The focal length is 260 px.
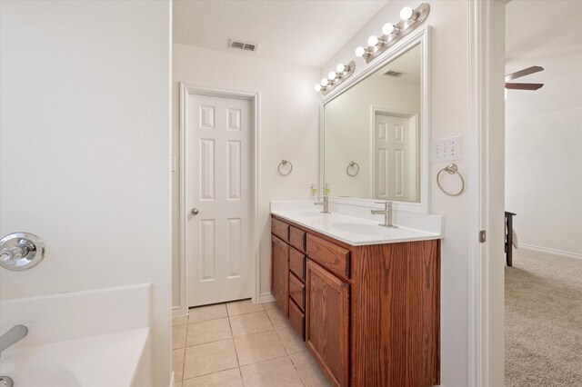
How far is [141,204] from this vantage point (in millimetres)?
1120

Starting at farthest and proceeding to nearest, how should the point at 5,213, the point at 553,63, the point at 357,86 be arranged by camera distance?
the point at 553,63
the point at 357,86
the point at 5,213

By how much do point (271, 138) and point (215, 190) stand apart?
2.44ft

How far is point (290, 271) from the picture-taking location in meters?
1.98

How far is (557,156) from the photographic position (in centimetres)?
378

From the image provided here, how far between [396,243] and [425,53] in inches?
42.2

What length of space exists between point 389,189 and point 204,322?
6.02 ft

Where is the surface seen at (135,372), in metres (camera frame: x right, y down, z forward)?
(-0.52, 0.59, 0.85)

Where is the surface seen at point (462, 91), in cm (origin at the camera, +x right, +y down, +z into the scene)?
(83, -50, 124)

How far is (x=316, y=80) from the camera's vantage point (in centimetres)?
271

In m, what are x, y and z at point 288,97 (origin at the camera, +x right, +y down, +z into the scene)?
(-0.02, -0.98, 2.60)

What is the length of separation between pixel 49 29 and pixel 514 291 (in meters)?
3.90

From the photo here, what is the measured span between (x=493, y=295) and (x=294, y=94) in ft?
7.41

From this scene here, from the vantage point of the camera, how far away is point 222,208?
2.48 m

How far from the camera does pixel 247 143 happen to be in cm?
255

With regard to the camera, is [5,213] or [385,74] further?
[385,74]

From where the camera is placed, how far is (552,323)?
1.97 m

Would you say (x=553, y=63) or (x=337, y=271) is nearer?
(x=337, y=271)

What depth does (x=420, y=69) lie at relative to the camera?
4.86ft

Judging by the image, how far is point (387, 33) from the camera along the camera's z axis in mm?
1622

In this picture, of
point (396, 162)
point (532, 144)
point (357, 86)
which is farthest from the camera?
point (532, 144)

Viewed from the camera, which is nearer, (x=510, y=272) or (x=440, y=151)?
(x=440, y=151)

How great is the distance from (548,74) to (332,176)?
341 cm
